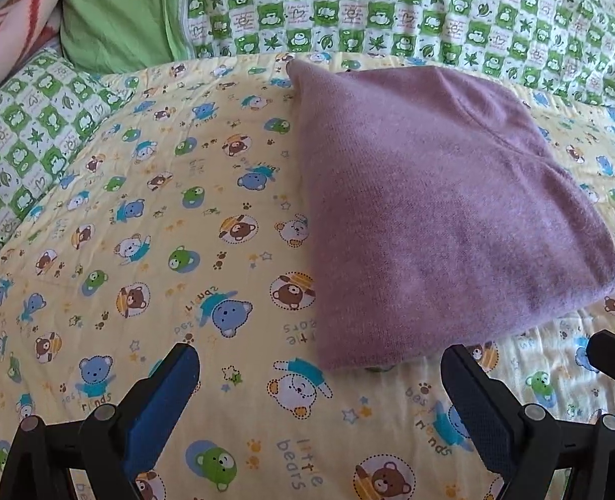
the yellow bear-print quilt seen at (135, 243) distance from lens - 24 centimeters.
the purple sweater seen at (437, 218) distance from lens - 16 centimeters.
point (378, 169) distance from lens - 17 centimeters.
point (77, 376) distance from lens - 16 centimeters.
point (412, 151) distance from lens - 19 centimeters.
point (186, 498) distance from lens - 11 centimeters.
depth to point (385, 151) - 18 centimeters.
